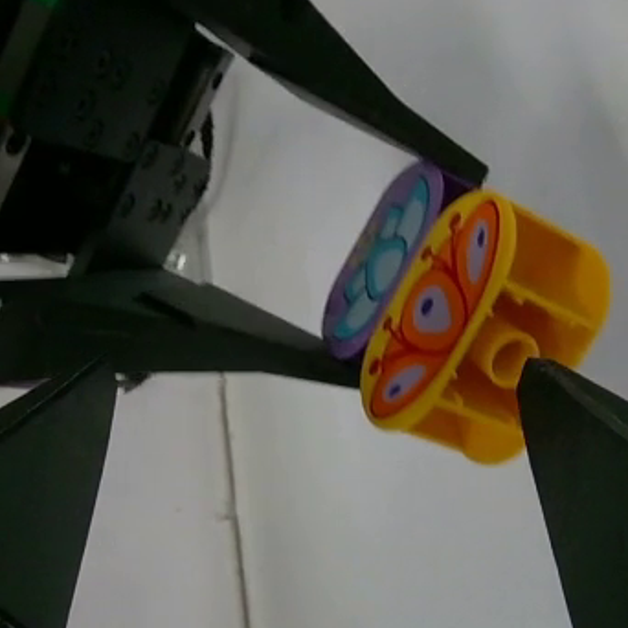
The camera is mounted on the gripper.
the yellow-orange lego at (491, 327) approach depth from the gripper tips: 1.5 cm
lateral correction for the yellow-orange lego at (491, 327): right
